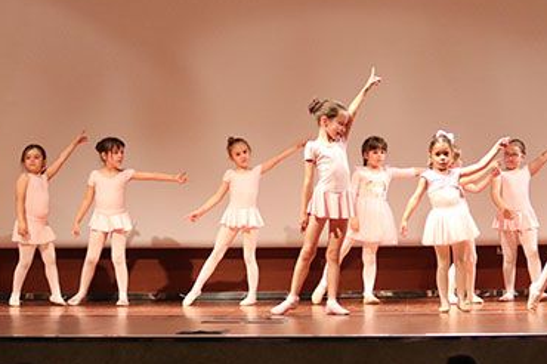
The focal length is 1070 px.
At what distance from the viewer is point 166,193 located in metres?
9.46

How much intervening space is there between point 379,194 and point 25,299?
129 inches

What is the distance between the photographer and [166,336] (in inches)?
175

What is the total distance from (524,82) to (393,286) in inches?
82.7

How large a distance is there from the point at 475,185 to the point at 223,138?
93.3 inches

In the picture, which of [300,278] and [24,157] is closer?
[300,278]

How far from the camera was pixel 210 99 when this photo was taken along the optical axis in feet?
31.0

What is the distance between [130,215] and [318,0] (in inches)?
97.9

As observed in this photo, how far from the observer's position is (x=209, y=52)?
949 cm

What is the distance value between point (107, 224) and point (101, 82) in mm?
1483

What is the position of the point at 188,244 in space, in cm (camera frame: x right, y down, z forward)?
(-73, 54, 942)

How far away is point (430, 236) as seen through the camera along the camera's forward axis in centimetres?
752

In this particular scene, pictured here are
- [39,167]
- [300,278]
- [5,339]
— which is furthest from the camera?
[39,167]

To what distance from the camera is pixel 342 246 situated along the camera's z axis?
7.85 metres

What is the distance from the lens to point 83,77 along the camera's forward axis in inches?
380

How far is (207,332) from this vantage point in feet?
15.2

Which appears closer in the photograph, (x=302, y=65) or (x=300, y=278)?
(x=300, y=278)

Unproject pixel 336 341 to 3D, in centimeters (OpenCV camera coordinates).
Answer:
(25, 63, 432)

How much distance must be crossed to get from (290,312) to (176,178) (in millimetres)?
2035

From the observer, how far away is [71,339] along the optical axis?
14.6 ft

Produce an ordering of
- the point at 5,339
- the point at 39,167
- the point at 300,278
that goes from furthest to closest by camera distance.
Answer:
the point at 39,167 → the point at 300,278 → the point at 5,339

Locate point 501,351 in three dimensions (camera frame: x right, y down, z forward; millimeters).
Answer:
(917, 679, 4296)

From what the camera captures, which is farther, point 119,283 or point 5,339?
point 119,283
